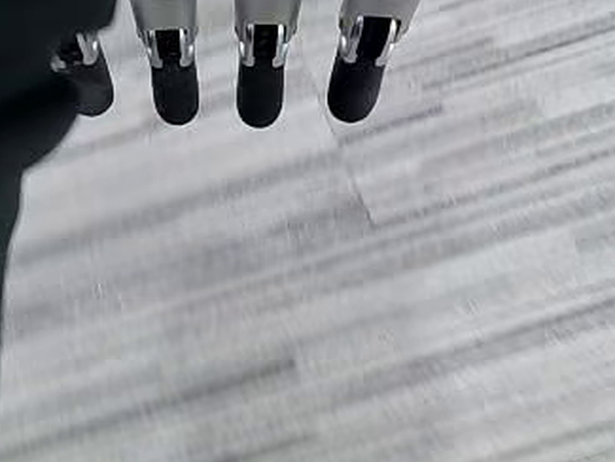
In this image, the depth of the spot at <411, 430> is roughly 598 millimetres.
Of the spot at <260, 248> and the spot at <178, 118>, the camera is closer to the spot at <178, 118>.
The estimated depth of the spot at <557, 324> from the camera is 641 millimetres.
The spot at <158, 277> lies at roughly 651 millimetres from the camera.
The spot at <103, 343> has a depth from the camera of 621 millimetres.
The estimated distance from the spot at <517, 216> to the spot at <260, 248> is 275 millimetres.
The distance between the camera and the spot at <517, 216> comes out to 685 millimetres.
